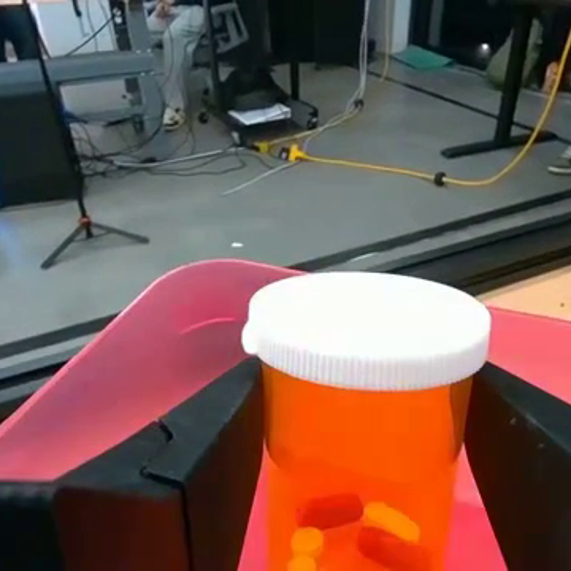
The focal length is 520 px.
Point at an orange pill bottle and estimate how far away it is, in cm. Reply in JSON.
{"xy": [367, 341], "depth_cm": 8.4}
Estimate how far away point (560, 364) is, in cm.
13.1
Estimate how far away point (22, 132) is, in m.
2.112
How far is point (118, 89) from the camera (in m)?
2.801
